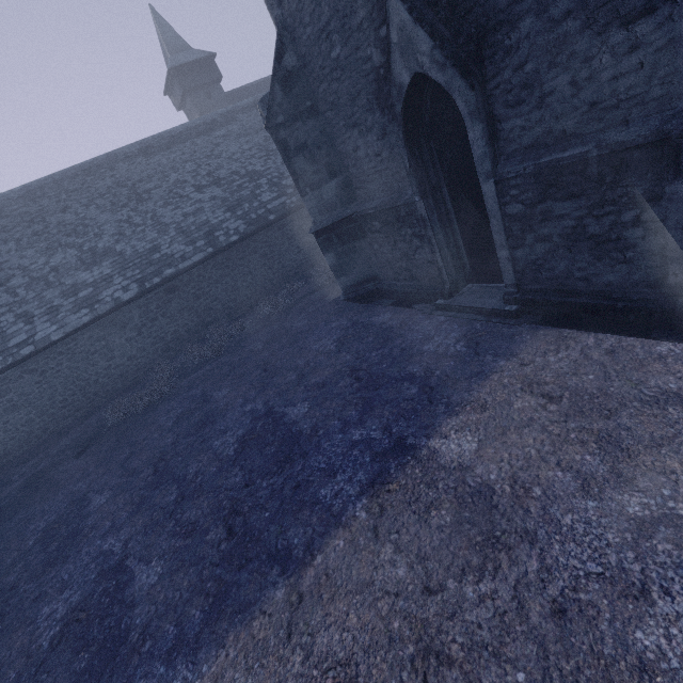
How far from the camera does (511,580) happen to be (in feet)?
9.73

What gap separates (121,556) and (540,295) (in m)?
8.01

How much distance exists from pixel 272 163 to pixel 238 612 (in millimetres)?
18510

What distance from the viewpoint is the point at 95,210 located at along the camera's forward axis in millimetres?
15438

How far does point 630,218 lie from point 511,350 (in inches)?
88.3

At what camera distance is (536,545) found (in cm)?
310

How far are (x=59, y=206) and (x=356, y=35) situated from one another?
1629 centimetres

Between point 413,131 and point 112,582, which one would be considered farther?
point 413,131

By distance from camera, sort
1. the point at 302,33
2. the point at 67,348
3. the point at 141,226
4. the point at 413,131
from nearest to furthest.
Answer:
the point at 413,131 → the point at 302,33 → the point at 67,348 → the point at 141,226

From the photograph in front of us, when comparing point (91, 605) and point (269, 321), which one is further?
point (269, 321)

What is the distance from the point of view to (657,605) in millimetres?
2465

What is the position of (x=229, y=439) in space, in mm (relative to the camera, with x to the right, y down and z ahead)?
(-2276, 1993, 6969)

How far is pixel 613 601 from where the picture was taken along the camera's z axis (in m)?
2.58

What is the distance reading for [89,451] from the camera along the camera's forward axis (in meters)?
9.75

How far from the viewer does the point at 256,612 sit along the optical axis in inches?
146

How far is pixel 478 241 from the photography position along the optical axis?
22.3 feet

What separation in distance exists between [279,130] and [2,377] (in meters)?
12.7

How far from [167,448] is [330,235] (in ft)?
21.4

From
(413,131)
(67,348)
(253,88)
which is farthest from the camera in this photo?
(253,88)

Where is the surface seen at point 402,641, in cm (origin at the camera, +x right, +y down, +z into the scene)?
(53, 258, 294)

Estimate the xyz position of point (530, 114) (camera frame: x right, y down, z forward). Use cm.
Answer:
(254, -304, 458)

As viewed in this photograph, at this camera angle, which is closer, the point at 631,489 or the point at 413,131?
the point at 631,489

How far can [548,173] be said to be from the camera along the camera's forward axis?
15.1ft
